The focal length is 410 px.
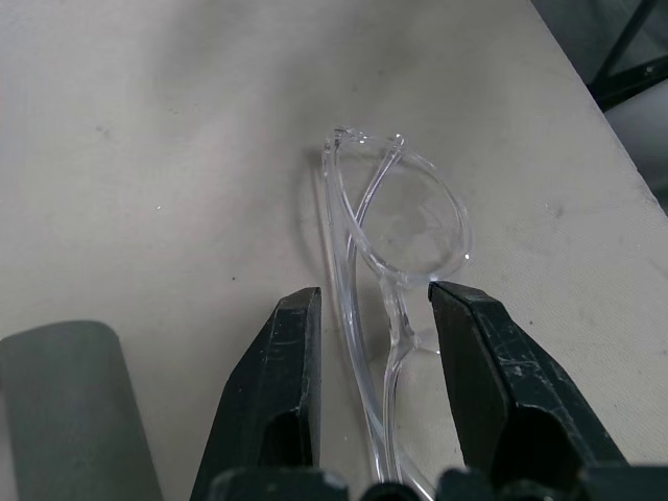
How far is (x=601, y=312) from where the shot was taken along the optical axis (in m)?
0.124

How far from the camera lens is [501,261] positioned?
130 mm

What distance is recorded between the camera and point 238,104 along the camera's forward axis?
0.151 m

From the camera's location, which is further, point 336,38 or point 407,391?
point 336,38

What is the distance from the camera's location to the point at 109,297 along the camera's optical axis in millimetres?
127

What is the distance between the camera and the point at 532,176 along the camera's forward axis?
5.48 inches

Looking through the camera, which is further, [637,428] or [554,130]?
[554,130]

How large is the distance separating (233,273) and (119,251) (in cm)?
3.9

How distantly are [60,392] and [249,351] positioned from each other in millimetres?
71

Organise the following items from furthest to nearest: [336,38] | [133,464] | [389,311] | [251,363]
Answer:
[336,38] → [389,311] → [133,464] → [251,363]

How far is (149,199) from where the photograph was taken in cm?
14.1

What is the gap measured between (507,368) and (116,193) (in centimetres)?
13.4

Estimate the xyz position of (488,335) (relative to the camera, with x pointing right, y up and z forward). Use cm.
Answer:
(2.8, -1.5, 7.4)

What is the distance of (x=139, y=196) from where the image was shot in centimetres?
14.1

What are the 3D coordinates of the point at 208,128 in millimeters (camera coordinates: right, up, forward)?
(-46, 45, 148)

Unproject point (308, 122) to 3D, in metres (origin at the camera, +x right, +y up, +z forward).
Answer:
(-0.009, 0.047, 0.147)

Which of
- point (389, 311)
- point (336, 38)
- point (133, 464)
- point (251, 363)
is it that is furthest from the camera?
point (336, 38)

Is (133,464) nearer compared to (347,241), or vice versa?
(133,464)

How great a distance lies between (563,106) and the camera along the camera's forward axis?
14.8 centimetres

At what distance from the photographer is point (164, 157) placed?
0.479 feet

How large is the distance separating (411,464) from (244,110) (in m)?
0.128

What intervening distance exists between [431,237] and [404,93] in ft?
0.186

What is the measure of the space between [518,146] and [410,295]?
0.219 ft
